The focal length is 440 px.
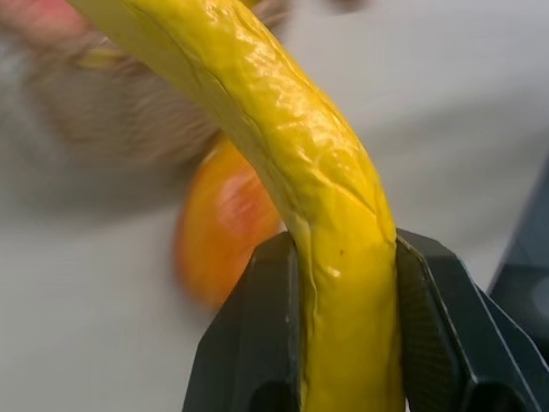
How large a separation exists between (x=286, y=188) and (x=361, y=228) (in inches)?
0.64

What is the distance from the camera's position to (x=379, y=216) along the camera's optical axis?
8.1 cm

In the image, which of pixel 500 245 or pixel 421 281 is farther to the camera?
pixel 500 245

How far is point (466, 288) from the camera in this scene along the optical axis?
6.6cm

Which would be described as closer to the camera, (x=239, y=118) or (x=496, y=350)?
(x=496, y=350)

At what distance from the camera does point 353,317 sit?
0.251ft

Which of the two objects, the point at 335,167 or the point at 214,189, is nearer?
the point at 335,167

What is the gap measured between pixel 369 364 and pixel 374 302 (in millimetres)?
11

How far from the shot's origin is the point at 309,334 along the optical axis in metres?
0.08

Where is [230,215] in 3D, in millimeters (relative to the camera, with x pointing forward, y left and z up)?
(244, 24, -5)

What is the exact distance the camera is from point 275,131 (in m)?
0.09

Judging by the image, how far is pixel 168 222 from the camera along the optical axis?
0.26m

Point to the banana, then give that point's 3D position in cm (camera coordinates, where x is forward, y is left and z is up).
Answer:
[314,187], at (8.1, -0.7, 0.3)

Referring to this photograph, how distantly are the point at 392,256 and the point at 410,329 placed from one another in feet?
0.04

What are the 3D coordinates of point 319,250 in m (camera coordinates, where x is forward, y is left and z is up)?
(0.079, -0.008, -0.008)

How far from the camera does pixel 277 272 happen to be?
0.07m

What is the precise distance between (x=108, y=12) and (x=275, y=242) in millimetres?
62

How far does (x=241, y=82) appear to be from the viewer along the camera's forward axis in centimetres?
8.7
